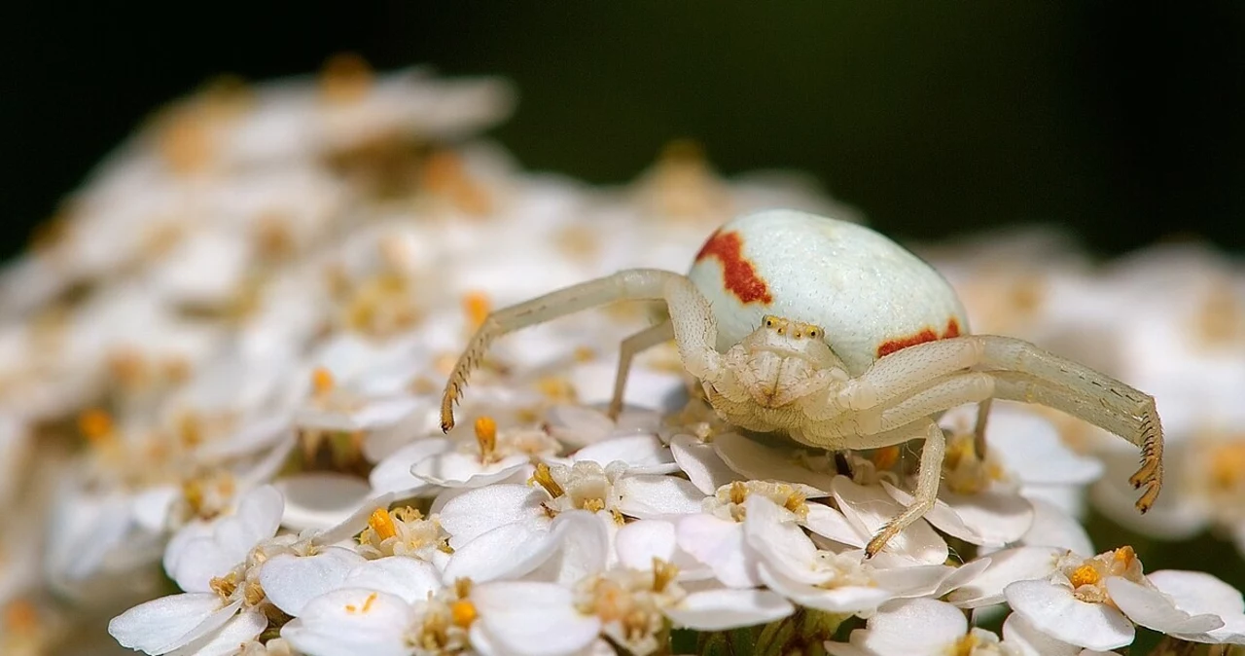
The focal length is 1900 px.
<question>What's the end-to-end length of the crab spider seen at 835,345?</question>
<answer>1.5 cm</answer>
